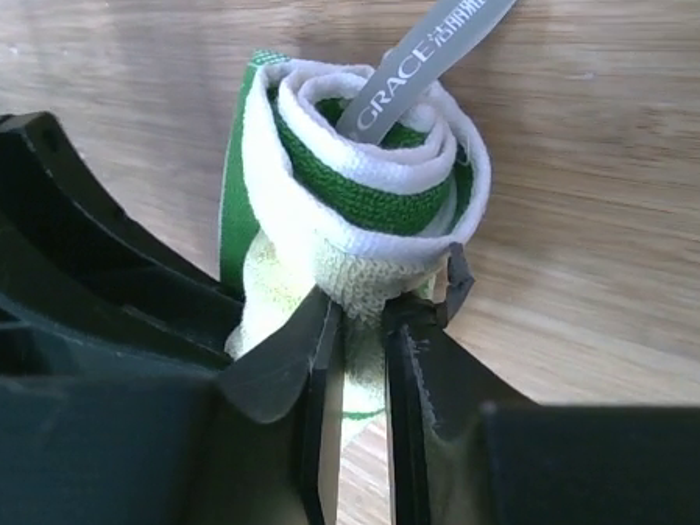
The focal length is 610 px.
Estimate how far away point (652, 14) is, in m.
0.120
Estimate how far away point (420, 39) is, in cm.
14.2
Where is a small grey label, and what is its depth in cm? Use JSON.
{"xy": [437, 42], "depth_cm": 14.2}
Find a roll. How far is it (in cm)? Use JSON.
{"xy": [374, 183], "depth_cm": 12.8}
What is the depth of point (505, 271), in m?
0.165
